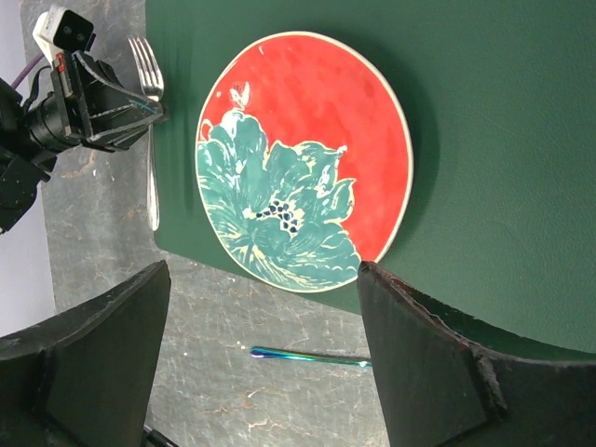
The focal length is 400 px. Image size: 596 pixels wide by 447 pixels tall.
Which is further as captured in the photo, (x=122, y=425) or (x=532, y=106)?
(x=532, y=106)

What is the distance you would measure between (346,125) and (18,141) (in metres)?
0.368

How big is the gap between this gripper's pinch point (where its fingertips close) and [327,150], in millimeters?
203

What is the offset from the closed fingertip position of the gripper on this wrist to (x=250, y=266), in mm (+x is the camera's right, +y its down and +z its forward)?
(-33, 24, 236)

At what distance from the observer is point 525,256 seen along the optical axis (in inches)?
11.04

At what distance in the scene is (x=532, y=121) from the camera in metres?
0.264

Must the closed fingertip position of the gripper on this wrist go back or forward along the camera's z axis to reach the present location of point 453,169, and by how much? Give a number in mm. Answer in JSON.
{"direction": "forward", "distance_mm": 146}

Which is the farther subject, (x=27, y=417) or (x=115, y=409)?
(x=115, y=409)

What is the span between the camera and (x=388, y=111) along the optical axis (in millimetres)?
285

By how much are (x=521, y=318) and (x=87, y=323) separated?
0.289 metres

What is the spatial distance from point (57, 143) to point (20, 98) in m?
0.063

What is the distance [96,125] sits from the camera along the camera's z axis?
0.404 metres

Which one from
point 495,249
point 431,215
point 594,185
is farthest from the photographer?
point 431,215

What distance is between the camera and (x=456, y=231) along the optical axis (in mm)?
302

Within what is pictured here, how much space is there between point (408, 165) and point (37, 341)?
25.1 cm

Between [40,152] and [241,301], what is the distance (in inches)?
11.33

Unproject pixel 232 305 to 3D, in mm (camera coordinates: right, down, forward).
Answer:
(-75, 93, 449)

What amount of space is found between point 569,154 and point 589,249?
0.060 meters

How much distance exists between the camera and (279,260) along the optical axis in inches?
14.76

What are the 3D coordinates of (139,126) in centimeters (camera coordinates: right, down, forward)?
(-16.4, -10.1, 40.4)

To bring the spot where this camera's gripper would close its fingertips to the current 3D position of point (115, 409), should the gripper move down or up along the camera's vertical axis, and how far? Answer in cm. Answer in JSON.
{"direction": "down", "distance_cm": 2.7}

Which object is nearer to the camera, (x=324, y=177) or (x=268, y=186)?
(x=324, y=177)

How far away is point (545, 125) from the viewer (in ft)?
0.857

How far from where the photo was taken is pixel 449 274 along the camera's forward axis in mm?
310

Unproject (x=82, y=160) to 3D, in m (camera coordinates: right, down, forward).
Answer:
(-0.322, -0.094, 0.575)

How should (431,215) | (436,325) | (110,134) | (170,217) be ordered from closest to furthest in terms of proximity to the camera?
1. (436,325)
2. (431,215)
3. (110,134)
4. (170,217)

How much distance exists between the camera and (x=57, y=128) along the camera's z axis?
1.363 ft
